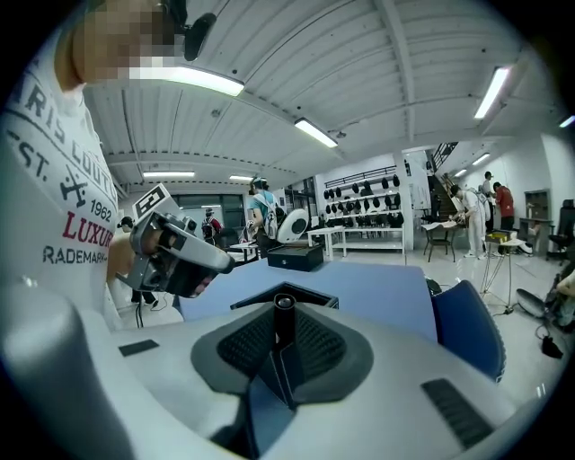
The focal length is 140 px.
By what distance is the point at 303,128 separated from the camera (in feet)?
5.971

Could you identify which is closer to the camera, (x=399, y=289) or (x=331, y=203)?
(x=399, y=289)

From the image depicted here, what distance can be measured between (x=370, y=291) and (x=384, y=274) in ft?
0.399

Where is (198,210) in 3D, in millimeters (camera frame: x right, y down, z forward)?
(-2827, -702, 3810)

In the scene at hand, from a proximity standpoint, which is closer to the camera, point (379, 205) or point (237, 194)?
point (379, 205)

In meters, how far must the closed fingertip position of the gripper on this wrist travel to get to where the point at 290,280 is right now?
0.382

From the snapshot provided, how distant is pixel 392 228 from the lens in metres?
2.630

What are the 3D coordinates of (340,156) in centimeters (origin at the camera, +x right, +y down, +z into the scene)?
(148.7, -212.4, 335.1)

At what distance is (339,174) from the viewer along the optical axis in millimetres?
4308

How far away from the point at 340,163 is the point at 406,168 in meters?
1.957

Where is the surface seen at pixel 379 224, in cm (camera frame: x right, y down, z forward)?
(216.0, -20.5, 283.0)

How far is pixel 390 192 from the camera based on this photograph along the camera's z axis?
254.7cm

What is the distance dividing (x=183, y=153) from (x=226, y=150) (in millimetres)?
941

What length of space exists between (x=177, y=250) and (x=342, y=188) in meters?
3.735

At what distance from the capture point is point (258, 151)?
2.880 m

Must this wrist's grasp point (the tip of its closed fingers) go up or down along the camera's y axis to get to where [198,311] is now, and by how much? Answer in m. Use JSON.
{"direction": "down", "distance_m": 0.166}

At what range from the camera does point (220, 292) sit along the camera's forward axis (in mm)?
425

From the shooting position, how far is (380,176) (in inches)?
104.42

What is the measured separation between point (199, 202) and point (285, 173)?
2981mm

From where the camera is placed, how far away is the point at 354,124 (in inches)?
82.83

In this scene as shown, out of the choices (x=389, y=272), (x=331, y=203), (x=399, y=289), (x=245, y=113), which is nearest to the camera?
(x=399, y=289)

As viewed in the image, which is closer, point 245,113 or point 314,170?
point 245,113

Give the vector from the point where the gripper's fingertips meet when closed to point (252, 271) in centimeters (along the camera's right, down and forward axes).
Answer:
(-16.0, 13.0, 50.8)

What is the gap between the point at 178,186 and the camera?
331.0cm

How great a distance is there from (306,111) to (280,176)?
271.4 cm

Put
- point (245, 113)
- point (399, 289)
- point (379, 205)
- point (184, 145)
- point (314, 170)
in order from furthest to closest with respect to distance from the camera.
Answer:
1. point (314, 170)
2. point (379, 205)
3. point (184, 145)
4. point (245, 113)
5. point (399, 289)

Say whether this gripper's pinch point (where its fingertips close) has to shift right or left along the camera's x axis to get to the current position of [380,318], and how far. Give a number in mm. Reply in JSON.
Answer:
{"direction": "right", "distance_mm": 188}
